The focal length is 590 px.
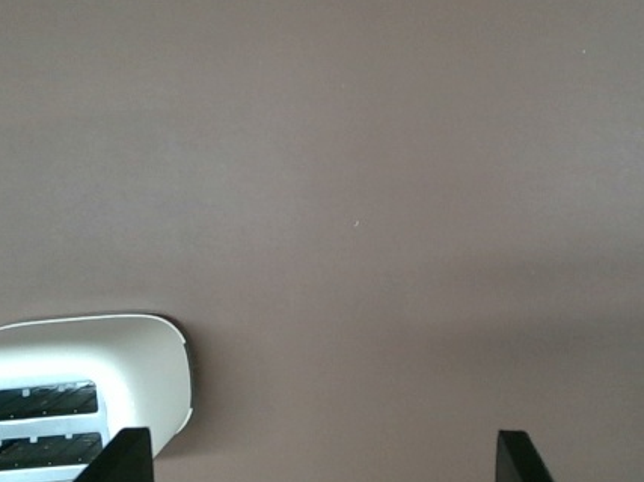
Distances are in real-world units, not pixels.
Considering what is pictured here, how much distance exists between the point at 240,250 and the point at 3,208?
0.257m

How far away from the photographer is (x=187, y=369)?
2.048 feet

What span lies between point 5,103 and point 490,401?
0.609 meters

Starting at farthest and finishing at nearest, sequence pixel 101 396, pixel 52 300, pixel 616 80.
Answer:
pixel 52 300, pixel 616 80, pixel 101 396

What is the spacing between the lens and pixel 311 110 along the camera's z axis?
0.622 metres

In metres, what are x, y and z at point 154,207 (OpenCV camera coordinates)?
(-0.177, -0.036, 0.634)

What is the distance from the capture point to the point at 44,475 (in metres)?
0.499

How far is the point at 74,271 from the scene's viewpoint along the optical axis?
2.102 ft

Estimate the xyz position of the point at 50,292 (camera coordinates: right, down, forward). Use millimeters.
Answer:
(-289, 56, 643)

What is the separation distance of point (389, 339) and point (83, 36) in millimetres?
457

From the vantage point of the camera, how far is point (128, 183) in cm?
63.5

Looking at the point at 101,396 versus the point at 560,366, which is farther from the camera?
the point at 560,366

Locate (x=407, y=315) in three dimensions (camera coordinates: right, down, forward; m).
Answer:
(0.093, 0.080, 0.622)

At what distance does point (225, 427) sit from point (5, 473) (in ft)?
0.688

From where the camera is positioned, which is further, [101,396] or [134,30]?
[134,30]

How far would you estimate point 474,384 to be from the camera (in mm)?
620

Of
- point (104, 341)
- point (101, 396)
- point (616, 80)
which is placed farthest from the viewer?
point (616, 80)

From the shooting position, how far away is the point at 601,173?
23.89 inches

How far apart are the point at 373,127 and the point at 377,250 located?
13.1 cm

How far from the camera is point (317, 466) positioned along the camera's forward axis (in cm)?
63.2

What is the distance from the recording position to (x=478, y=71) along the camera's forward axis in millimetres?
611

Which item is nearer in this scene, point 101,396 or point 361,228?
point 101,396

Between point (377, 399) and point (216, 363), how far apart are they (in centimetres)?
17.8
